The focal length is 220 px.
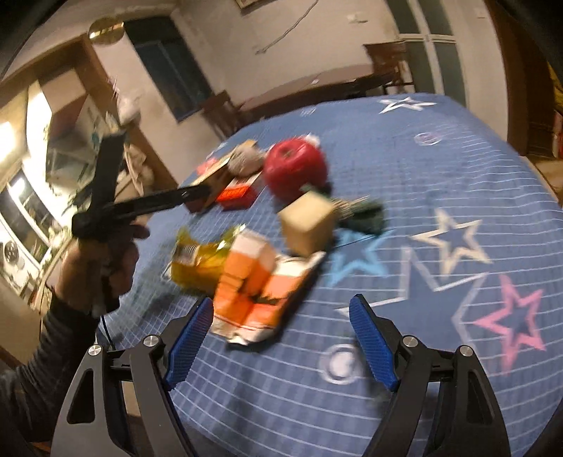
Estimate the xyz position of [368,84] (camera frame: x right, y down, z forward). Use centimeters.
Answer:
(42.4, -75.8, 79.6)

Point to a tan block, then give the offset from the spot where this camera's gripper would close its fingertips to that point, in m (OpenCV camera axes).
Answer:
(310,225), offset (0.020, -0.047, 0.028)

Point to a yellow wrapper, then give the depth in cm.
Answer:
(200, 260), 18.4 cm

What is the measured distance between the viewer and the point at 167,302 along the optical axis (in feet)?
0.738

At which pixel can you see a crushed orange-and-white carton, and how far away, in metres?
(256, 288), 0.159 metres

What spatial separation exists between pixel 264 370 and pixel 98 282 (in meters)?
0.197

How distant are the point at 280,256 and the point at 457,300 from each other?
14.4cm

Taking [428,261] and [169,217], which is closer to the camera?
[428,261]

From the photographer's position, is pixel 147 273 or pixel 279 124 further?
pixel 279 124

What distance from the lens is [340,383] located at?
108 millimetres

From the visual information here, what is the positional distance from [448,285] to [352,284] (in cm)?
7.4

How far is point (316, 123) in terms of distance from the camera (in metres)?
0.444

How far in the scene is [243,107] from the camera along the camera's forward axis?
4.063 ft

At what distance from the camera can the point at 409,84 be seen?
1.355m

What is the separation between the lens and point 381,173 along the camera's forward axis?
0.229 metres

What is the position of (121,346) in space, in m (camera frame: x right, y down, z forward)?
(-0.212, 0.143, 0.201)

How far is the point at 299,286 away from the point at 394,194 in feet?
0.448

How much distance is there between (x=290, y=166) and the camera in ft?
0.691

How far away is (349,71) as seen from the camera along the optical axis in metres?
1.032

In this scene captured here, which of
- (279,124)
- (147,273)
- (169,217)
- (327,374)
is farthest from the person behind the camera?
(279,124)
